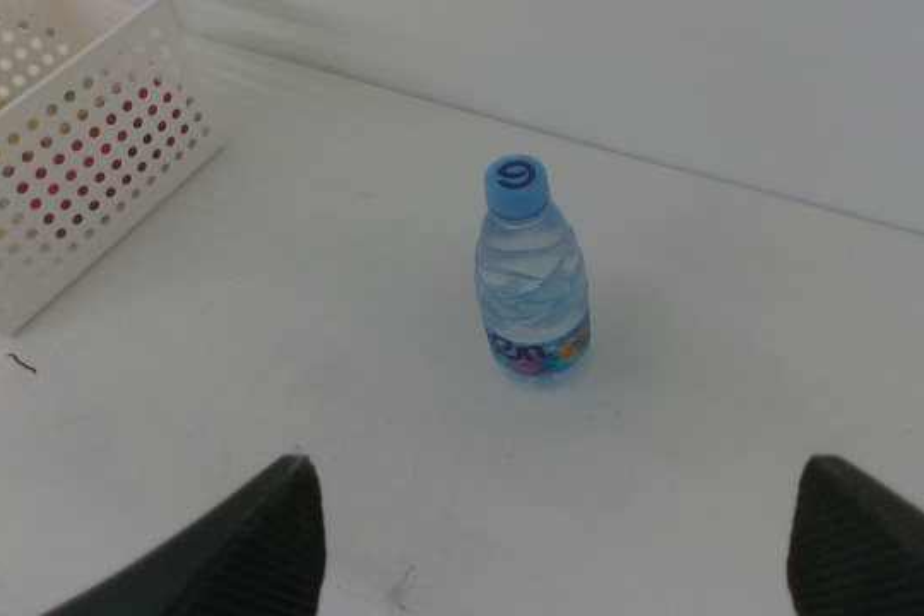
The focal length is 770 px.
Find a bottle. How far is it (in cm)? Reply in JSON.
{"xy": [533, 276], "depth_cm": 41.3}
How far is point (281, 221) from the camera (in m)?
0.607
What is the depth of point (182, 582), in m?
0.080
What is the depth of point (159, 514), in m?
0.471
